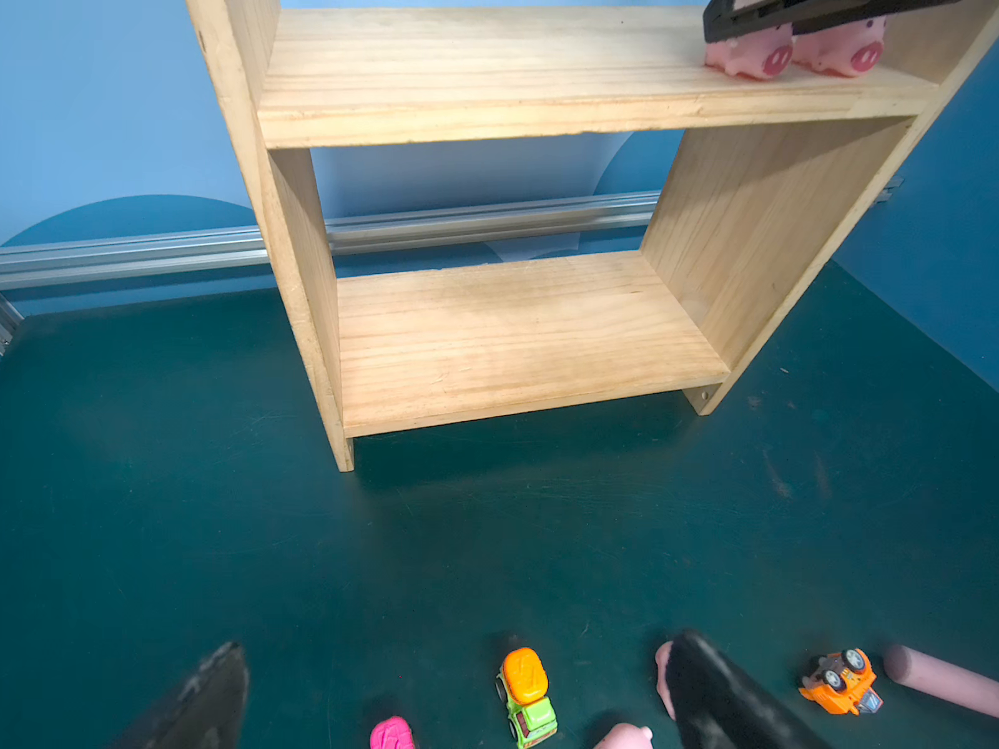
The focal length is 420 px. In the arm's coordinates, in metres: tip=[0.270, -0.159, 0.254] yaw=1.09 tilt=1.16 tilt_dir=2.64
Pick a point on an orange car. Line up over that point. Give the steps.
Orange car: at (838, 685)
Going straight down, the gripper lands at: (430, 745)
Error right in the image ≈ 0.286 m
Error up in the image ≈ 0.027 m
Image right, in the arm's axes = (cos(yaw), sin(yaw)) = (cos(1.09), sin(1.09)) = (0.462, 0.887)
Image up, in the arm's axes = (-sin(yaw), cos(yaw)) = (-0.887, 0.462)
Move = error right · image right + error up · image up = 0.286 · (0.462, 0.887) + 0.027 · (-0.887, 0.462) = (0.108, 0.266) m
New position = tip + move = (0.270, -0.159) + (0.108, 0.266) = (0.378, 0.107) m
Distance to move = √(0.108² + 0.266²) = 0.287 m
Lined up already (within 0.02 m)? 0.287 ≥ 0.02, so no
